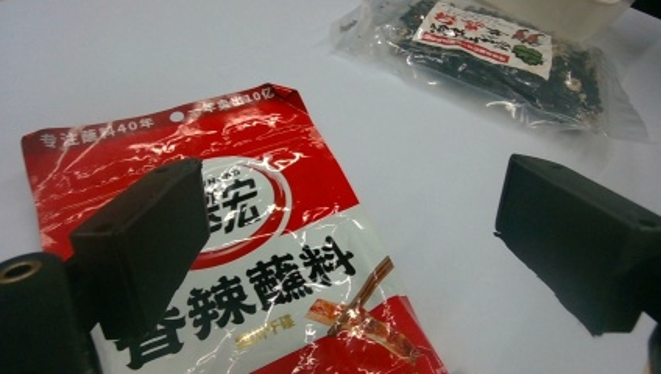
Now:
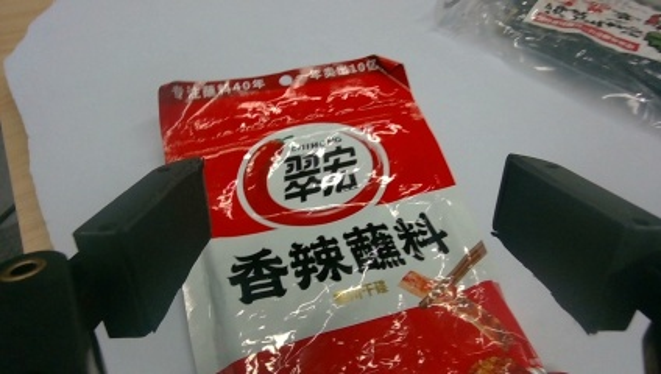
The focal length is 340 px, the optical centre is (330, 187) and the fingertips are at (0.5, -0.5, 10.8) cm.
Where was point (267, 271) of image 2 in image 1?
[161, 327]
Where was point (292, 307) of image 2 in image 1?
[190, 363]
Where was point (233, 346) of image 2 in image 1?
out of view
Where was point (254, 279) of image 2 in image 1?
[146, 338]
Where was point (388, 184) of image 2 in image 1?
[292, 212]
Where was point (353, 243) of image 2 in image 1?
[256, 280]
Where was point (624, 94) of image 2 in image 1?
[502, 101]
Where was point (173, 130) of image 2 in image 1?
[47, 182]
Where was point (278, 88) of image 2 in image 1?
[169, 125]
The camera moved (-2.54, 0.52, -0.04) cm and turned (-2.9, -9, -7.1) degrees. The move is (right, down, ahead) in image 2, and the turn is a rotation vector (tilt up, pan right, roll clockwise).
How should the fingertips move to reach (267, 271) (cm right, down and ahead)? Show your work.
Match in image 1: (161, 327)
Lens distortion: small
Without the rotation = (161, 327) rotated by (2.9, 9, 7.1) degrees = (212, 282)
Disparity in x = 212 − 267 = -55 px
Pixels from centre = 212 − 330 = -118 px
Depth = (focal length × move right − pixels from centre × move ahead) ÷ disparity = (340 × (-2.54) − (-118) × (-0.04)) ÷ (-55) = (-863.6 − 4.72) ÷ (-55) = -868.32 ÷ (-55) = 15.8 cm
Right of the camera = (x − centre x) × depth ÷ focal length = (267 − 330) × 15.8 ÷ 340 = -2.9 cm
Down from the camera = (y − centre y) × depth ÷ focal length = (271 − 187) × 15.8 ÷ 340 = 3.9 cm
From the fingertips = (right, down, depth) − fingertips = (-2.9, 3.9, 15.8) − (0.5, -0.5, 10.8) = (-3.4, 4.4, 5.0) cm
Between the fingers? no
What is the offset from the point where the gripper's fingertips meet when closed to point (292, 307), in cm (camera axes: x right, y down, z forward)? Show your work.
Match in image 1: (190, 363)
Lens distortion: small
Without the rotation = (190, 363) rotated by (2.9, 9, 7.1) degrees = (234, 319)
Disparity in x = 234 − 292 = -58 px
Pixels from centre = 234 − 330 = -96 px
Depth = (focal length × move right − pixels from centre × move ahead) ÷ disparity = (340 × (-2.54) − (-96) × (-0.04)) ÷ (-58) = (-863.6 − 3.84) ÷ (-58) = -867.44 ÷ (-58) = 15.0 cm
Right of the camera = (x − centre x) × depth ÷ focal length = (292 − 330) × 15.0 ÷ 340 = -1.7 cm
Down from the camera = (y − centre y) × depth ÷ focal length = (307 − 187) × 15.0 ÷ 340 = 5.3 cm
From the fingertips = (right, down, depth) − fingertips = (-1.7, 5.3, 15.0) − (0.5, -0.5, 10.8) = (-2.2, 5.8, 4.2) cm
Between the fingers? no
